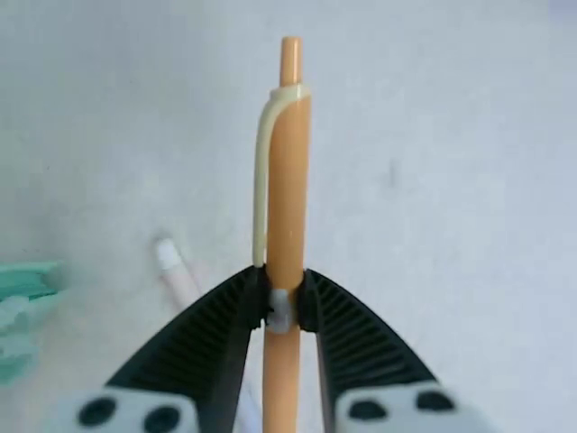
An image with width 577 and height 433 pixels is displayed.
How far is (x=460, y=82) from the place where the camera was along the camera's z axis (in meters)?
0.26

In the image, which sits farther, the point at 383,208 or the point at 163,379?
the point at 383,208

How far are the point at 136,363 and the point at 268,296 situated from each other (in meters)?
0.05

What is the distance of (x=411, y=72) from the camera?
0.25m

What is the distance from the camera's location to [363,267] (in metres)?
0.24

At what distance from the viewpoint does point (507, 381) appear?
0.26 metres

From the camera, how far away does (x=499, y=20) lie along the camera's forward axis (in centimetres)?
25.9

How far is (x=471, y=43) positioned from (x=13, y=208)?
281mm

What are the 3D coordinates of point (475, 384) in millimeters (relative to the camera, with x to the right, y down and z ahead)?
(112, 106, 257)

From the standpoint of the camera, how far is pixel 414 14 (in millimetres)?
249

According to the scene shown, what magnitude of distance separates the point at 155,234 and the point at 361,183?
12.2 cm

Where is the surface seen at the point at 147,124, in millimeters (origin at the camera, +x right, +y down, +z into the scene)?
(-82, -50, 223)

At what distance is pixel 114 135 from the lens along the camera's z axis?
22.0 cm

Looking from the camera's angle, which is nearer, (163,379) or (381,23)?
(163,379)

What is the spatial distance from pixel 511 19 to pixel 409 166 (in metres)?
0.12

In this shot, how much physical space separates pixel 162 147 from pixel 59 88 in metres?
0.06

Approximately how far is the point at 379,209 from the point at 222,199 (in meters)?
0.09

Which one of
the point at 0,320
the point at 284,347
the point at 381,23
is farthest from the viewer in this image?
the point at 381,23

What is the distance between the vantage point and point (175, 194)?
225 mm

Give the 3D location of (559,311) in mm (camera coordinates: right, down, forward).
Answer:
(172, 62, 268)

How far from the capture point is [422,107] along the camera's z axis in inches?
9.88

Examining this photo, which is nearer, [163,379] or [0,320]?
[163,379]

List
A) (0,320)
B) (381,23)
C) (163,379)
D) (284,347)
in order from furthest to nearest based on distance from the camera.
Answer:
(381,23)
(0,320)
(284,347)
(163,379)
